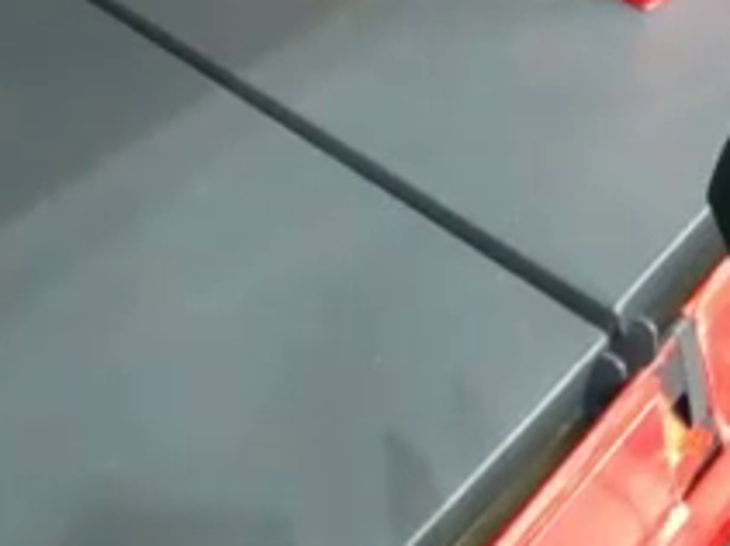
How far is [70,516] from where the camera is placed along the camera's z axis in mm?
207

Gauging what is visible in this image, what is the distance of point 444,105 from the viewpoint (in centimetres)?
28.9

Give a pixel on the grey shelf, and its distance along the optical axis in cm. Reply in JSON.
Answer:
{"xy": [119, 350], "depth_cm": 23.0}

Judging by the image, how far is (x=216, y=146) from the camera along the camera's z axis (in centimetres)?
26.8

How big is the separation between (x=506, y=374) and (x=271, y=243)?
0.186ft

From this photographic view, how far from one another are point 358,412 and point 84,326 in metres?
0.06

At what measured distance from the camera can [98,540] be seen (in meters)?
0.20

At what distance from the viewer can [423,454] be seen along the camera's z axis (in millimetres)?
228

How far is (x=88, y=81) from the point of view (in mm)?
277

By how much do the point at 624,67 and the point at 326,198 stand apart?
9.4 cm

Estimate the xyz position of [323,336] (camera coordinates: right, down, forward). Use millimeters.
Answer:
(-9, 13, 239)

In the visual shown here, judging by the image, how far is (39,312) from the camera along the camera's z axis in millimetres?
233

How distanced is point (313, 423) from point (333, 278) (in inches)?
1.45

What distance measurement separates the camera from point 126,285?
0.788ft

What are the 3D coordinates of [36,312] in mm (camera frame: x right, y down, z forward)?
(-68, 8, 233)
